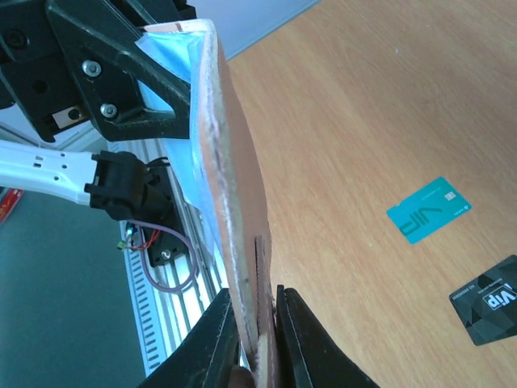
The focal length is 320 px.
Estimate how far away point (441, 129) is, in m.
0.431
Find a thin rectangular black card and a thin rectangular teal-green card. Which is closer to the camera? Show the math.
Thin rectangular black card: pixel (485, 302), depth ~ 34.3 cm
Thin rectangular teal-green card: pixel (437, 204), depth ~ 39.8 cm
Comparison: 34.3 < 39.8
Closer to the camera: thin rectangular black card
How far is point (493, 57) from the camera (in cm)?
44.0
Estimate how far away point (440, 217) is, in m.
0.391
